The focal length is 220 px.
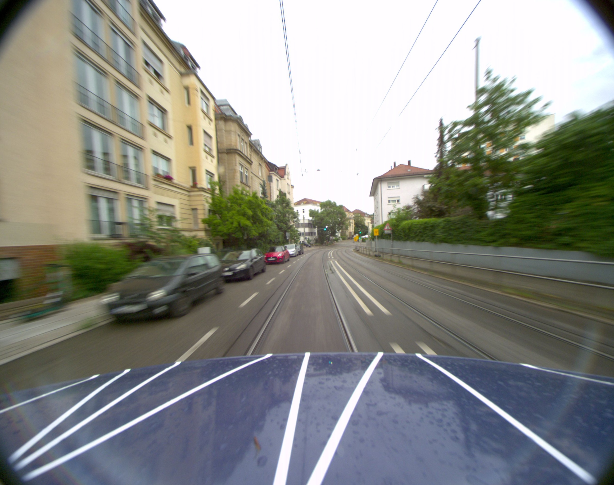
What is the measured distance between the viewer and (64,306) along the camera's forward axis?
5.78 meters

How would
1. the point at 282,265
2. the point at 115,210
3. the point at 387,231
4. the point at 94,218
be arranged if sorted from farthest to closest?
the point at 387,231
the point at 282,265
the point at 115,210
the point at 94,218

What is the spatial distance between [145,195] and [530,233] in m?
18.2

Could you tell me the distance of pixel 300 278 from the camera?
33.5 ft

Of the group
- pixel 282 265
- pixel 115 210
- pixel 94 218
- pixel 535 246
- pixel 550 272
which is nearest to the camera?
pixel 550 272

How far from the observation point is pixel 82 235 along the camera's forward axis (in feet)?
29.5

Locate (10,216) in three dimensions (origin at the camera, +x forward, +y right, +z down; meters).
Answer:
(7.68, -10.62, -1.02)

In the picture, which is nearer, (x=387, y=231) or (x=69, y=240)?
(x=69, y=240)

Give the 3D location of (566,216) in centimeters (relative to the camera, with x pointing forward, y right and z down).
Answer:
(668, 801, -89)

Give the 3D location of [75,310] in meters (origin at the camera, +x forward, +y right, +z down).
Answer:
(6.25, -6.73, 1.91)

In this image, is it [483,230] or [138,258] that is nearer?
[138,258]

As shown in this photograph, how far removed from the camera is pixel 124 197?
11.1 m

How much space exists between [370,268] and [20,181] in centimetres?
1576

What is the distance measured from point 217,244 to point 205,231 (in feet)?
8.23

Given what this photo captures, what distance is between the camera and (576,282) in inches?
254

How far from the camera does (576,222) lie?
6415mm

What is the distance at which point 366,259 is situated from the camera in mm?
19190

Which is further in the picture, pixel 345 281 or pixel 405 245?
pixel 405 245

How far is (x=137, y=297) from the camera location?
181 inches

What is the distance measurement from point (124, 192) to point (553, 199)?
707 inches

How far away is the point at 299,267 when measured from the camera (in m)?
14.7

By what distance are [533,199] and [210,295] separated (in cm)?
1160

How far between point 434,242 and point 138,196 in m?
17.9
